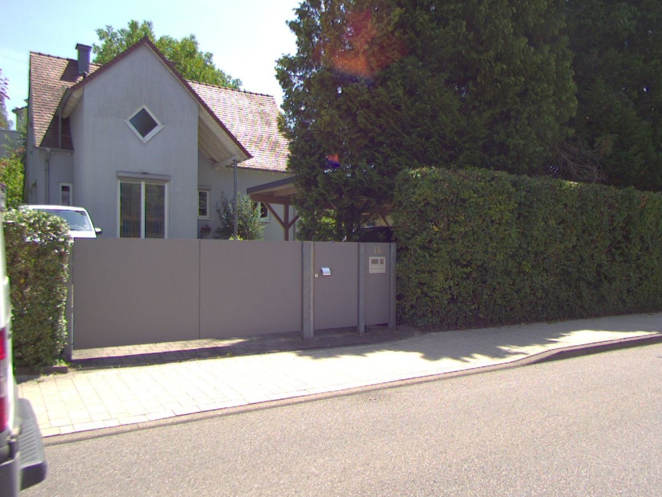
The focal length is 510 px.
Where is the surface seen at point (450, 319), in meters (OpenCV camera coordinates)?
(2.13, 1.22, 9.23)

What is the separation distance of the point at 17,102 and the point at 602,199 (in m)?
12.0

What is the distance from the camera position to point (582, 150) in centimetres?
1253

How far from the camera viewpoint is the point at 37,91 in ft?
6.71

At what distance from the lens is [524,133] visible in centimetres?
1144

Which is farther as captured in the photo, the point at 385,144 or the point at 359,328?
the point at 385,144

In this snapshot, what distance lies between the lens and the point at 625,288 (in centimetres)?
1233

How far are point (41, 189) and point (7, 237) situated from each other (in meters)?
0.22

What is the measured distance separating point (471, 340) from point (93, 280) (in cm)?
672

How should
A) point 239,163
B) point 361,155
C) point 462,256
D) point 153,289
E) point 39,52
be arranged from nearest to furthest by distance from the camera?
point 39,52 < point 153,289 < point 462,256 < point 361,155 < point 239,163

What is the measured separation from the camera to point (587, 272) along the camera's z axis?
37.1 feet

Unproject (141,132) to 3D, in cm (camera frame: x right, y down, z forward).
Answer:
(-669, -393, 1792)

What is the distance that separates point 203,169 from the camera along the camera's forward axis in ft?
72.1

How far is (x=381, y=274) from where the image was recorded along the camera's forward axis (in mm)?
9055

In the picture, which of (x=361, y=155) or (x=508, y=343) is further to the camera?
(x=361, y=155)

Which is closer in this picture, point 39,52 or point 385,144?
point 39,52

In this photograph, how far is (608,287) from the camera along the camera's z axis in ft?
38.9

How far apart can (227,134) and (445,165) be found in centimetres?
1131

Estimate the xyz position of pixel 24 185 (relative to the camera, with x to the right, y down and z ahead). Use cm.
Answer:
(-120, -24, 198)

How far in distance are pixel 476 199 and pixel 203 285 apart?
4961 mm

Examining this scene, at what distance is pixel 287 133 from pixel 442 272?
4.56 m

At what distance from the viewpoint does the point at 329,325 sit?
8.79 m

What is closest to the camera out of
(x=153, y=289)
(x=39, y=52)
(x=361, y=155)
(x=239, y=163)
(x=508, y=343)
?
(x=39, y=52)
